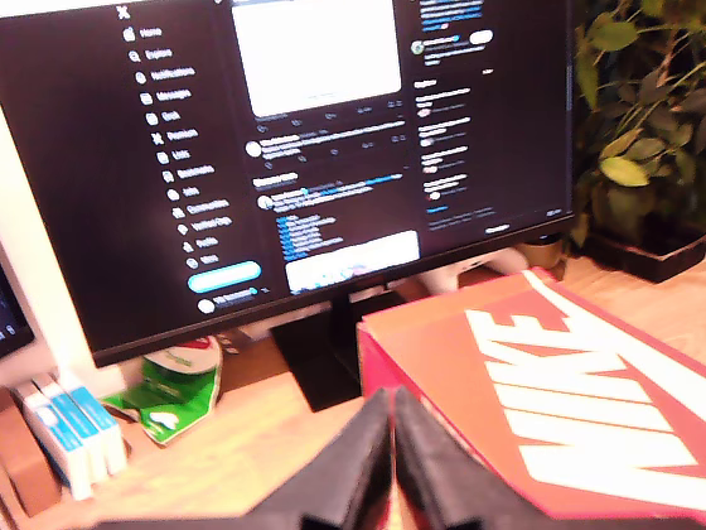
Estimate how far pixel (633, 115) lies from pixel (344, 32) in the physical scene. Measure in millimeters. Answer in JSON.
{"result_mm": 395}
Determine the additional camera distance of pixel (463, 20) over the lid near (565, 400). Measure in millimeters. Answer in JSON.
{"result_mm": 149}
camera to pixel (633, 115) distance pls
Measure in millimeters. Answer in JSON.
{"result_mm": 702}
